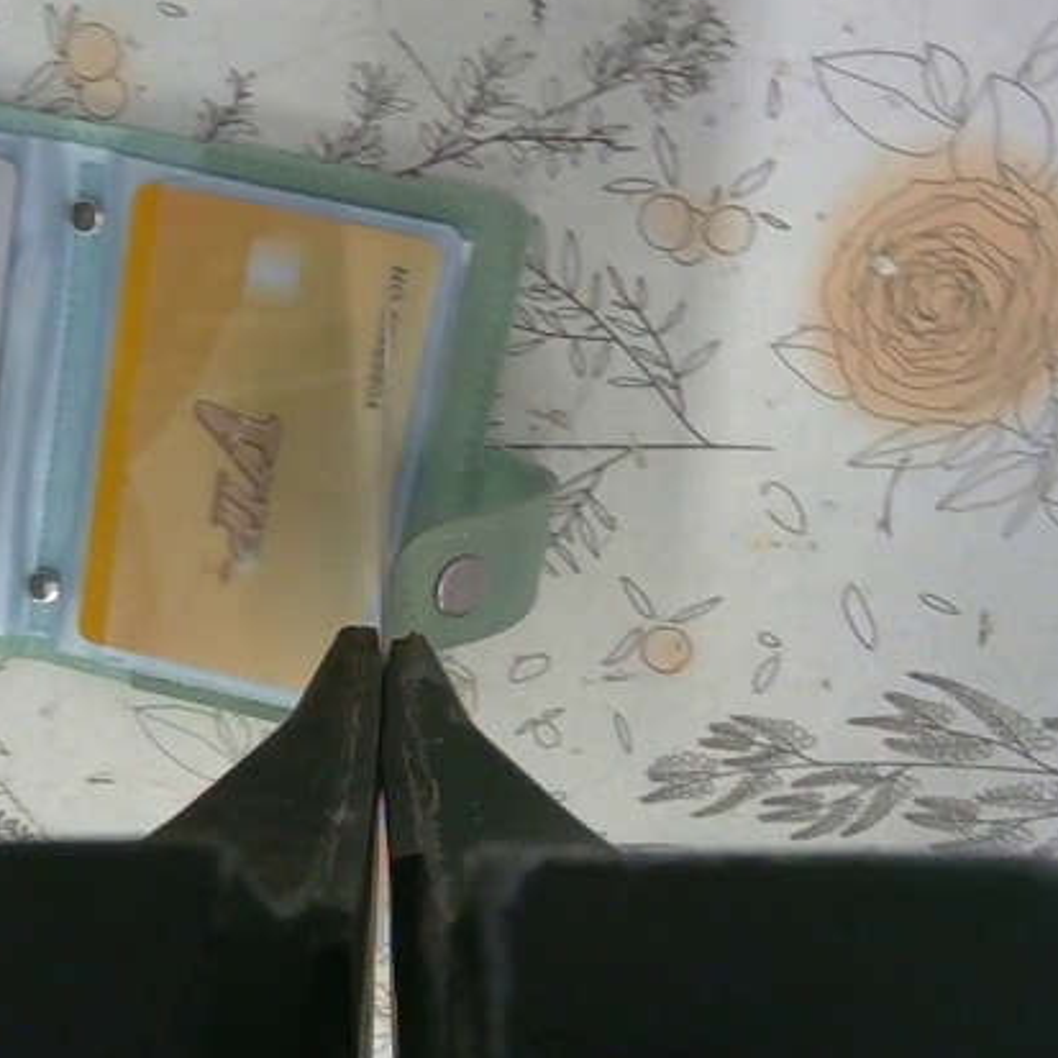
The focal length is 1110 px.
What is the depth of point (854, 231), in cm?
18.5
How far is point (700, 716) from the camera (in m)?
0.209
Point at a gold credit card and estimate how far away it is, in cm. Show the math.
Position in the image: (280, 295)
Edge pixels: (206, 671), (293, 210)
Apparent size = √((293 - 206)² + (671 - 210)²) = 469 px
Actual size ≈ 8.6 cm
Depth = focal length · actual size / apparent size = 1110 · 8.6 / 469 = 20.4 cm
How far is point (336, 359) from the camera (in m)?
0.193
